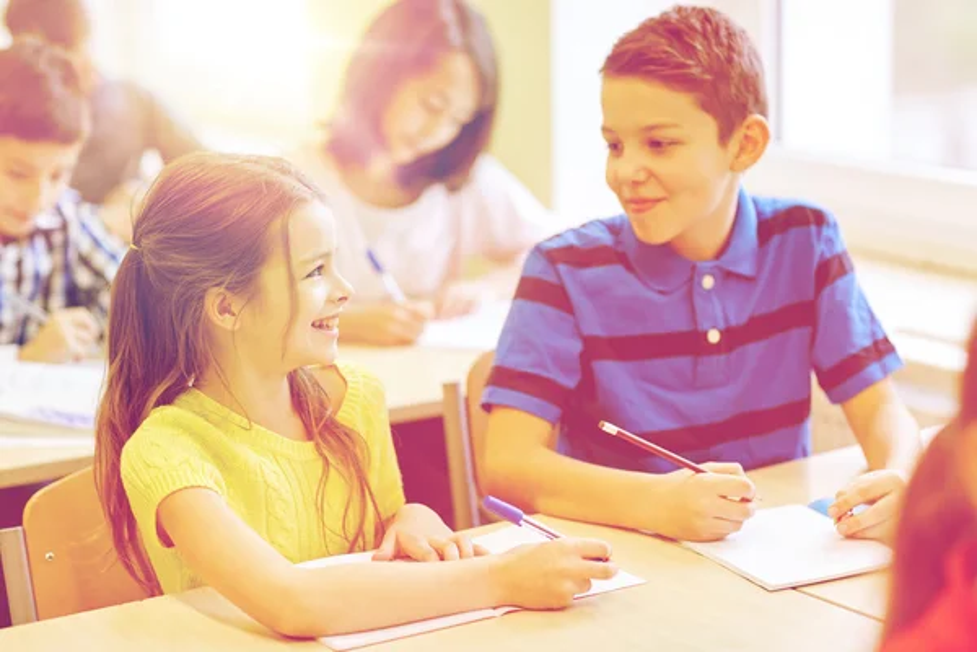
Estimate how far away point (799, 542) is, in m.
2.280
